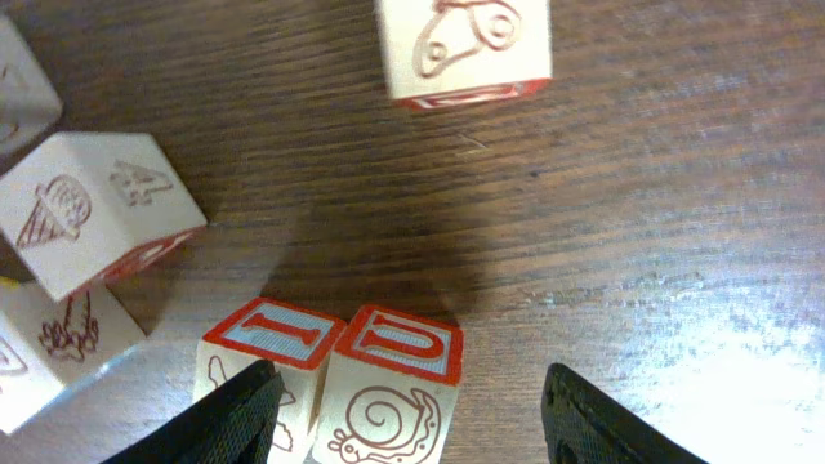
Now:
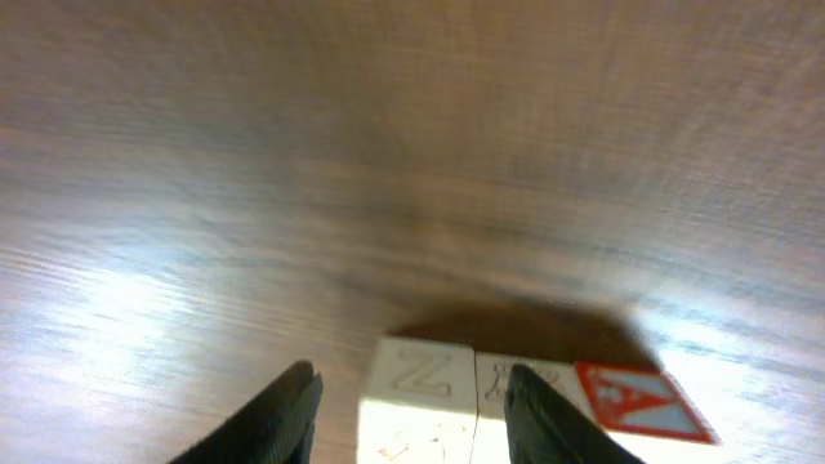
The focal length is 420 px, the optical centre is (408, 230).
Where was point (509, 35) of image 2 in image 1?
out of view
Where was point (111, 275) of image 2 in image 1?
out of view
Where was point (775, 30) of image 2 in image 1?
out of view
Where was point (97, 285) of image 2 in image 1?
out of view
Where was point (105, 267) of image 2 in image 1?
out of view
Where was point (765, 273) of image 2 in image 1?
out of view
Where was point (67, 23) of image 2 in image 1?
out of view
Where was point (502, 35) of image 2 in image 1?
out of view
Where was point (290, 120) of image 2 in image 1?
out of view
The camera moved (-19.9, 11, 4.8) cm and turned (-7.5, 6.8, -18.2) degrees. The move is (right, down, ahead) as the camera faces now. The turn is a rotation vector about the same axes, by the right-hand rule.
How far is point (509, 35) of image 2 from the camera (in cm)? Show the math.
Match in image 1: out of view, so can't triangulate
Estimated depth ~ 11.0 cm
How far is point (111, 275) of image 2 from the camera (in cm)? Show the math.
Match in image 1: out of view, so can't triangulate
Estimated depth ~ 14.5 cm
